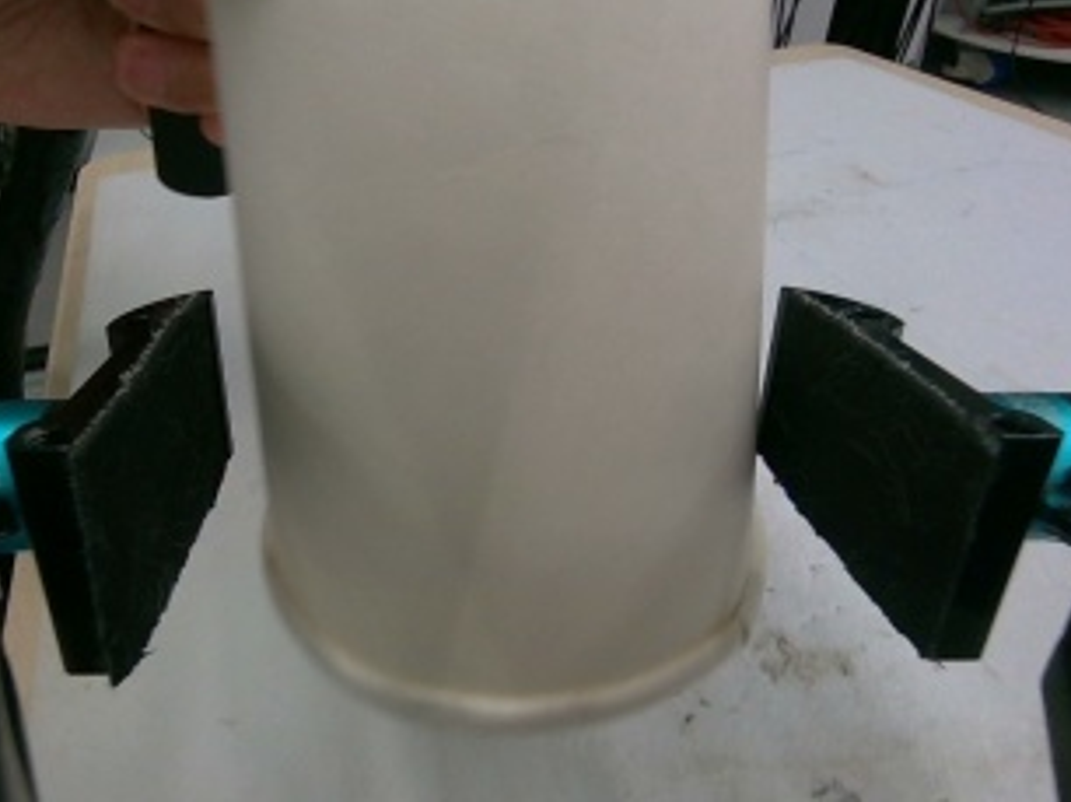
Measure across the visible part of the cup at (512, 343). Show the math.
Actual span: about 6.1 cm
Endpoints: (253, 343), (761, 343)
Span in the image = 761 - 253 = 508 px
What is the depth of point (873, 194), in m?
0.36
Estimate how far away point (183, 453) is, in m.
0.09
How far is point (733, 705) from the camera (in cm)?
16.9
